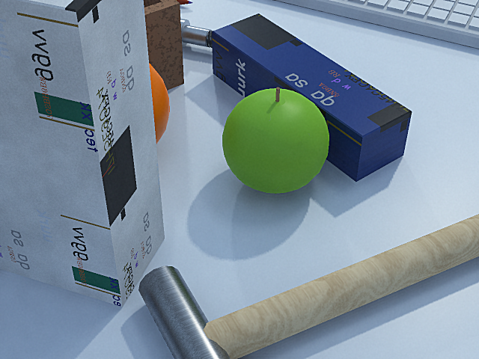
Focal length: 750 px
please estimate depth for the box at [333, 89]
(in inches) Digits only. Answer: 21.8
how far apart the box at [333, 89] and the spot at pixel [252, 346]
(in inches) Digits only. Answer: 8.6
What's the camera's distance to the spot at pixel [10, 240], in inches? Digits only. Answer: 17.8
